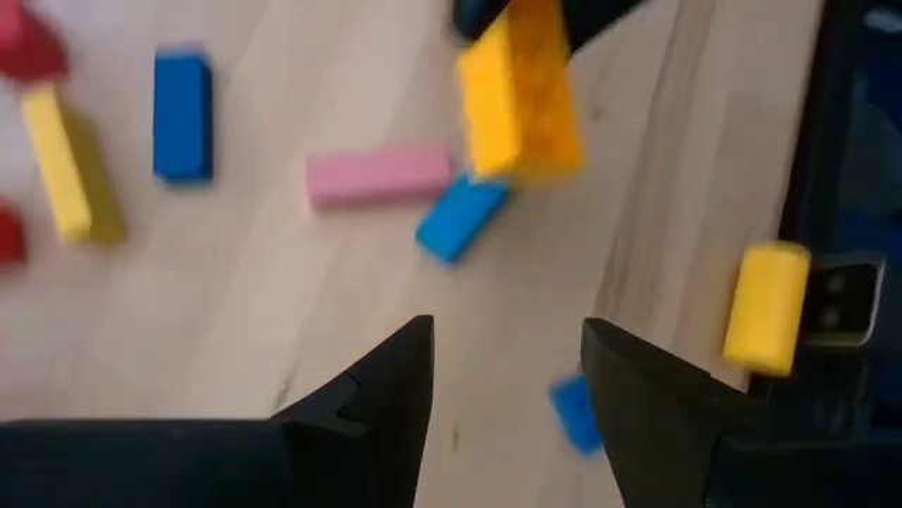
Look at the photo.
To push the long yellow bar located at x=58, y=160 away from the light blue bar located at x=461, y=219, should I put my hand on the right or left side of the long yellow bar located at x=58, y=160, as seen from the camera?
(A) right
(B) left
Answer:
(A) right
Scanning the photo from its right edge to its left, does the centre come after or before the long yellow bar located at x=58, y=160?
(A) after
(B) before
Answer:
(B) before
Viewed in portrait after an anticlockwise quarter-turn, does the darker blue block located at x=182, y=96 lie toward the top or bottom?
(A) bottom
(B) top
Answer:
(A) bottom
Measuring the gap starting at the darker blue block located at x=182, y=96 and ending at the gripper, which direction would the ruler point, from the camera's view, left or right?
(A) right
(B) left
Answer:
(A) right
